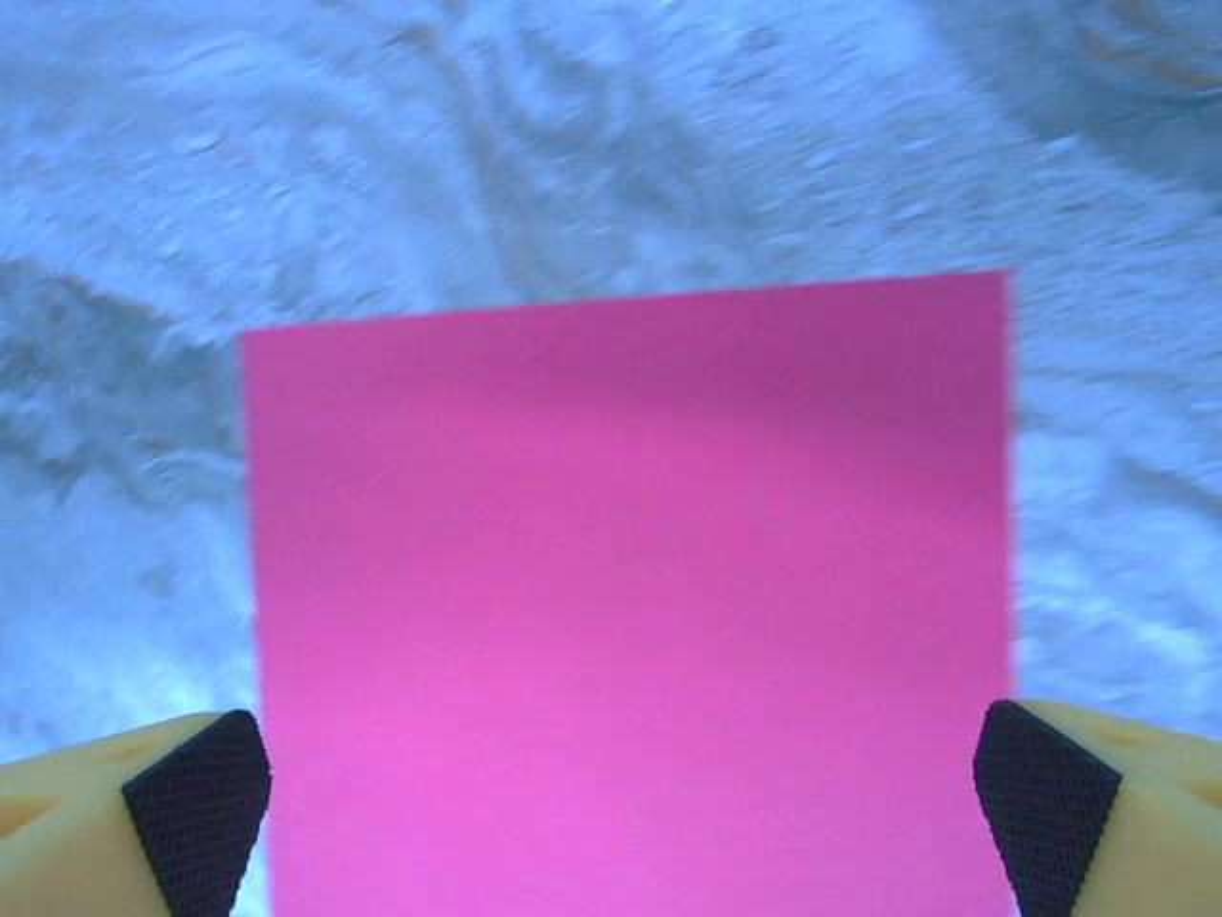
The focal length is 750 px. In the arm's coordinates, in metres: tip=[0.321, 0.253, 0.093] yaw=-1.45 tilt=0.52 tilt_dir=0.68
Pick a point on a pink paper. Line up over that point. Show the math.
Pink paper: at (631, 581)
Where the gripper would land: (722, 612)
Error right in the picture: about -0.021 m
Error up in the picture: about 0.007 m
Picture right, in the arm's axes = (cos(yaw), sin(yaw)) = (cos(-1.45), sin(-1.45)) = (0.121, -0.993)
Picture up, in the arm's axes = (-sin(yaw), cos(yaw)) = (0.993, 0.121)
Move = error right * picture right + error up * picture up = -0.021 * (0.121, -0.993) + 0.007 * (0.993, 0.121) = (0.004, 0.022) m
Target = tip + move = (0.321, 0.253) + (0.004, 0.022) = (0.325, 0.275) m
Distance to move = sqrt(0.004^2 + 0.022^2) = 0.022 m
Lined up before moving (within 0.02 m)? 0.022 >= 0.02, so no
